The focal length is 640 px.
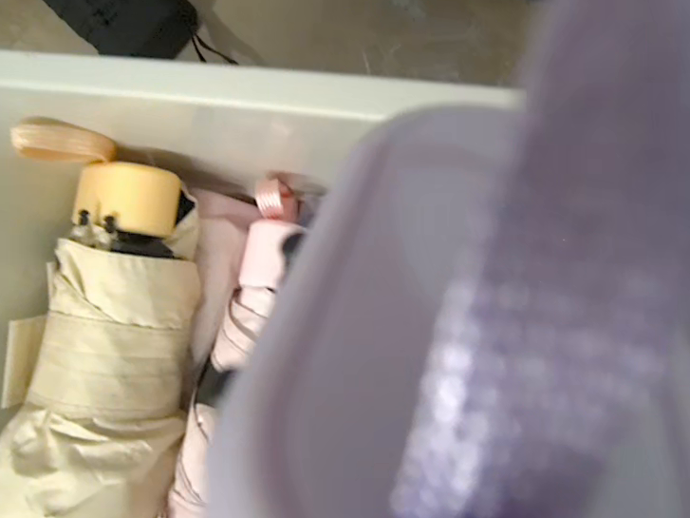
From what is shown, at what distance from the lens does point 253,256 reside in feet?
0.779

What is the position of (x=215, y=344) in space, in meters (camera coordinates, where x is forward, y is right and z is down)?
(0.240, -0.047, 0.029)

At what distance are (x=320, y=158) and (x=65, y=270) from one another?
0.333ft

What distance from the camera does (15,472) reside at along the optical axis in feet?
0.729

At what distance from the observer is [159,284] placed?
234 mm

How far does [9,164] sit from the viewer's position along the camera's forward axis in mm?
236

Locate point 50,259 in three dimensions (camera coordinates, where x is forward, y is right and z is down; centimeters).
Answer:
(26.1, -11.8, -0.1)

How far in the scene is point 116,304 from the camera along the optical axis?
8.98 inches

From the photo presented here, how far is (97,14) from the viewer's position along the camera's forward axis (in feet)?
1.134

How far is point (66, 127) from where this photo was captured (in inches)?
9.19

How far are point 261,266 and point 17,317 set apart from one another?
9.8 centimetres

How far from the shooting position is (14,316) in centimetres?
24.9

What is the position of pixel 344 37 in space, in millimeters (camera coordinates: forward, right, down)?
(335, 0, -110)

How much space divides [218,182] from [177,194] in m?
0.027

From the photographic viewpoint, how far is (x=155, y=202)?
23.9 centimetres
